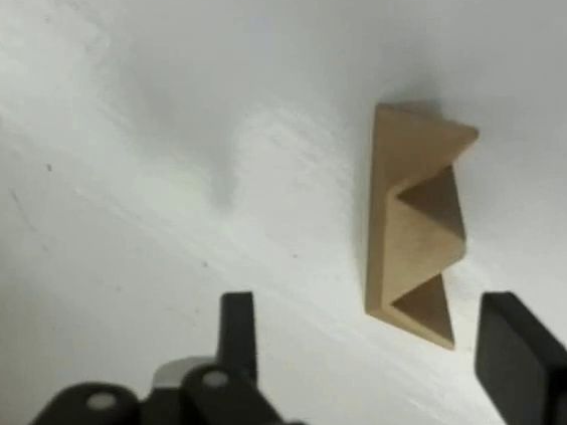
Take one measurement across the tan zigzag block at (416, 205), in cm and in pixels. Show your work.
Physical size ≈ 6.1 cm
Edges: (404, 330), (427, 105)
Apparent size = sqrt((427 - 404)^2 + (330 - 105)^2) = 226 px
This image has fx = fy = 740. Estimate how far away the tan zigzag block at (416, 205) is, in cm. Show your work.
Depth = focal length * physical size / apparent size = 740 * 6.1 / 226 = 20.0 cm
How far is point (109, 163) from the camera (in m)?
0.192
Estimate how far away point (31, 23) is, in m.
0.174
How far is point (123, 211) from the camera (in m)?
0.199
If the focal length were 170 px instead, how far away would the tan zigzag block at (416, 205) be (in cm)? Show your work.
Depth = focal length * physical size / apparent size = 170 * 6.1 / 226 = 4.6 cm
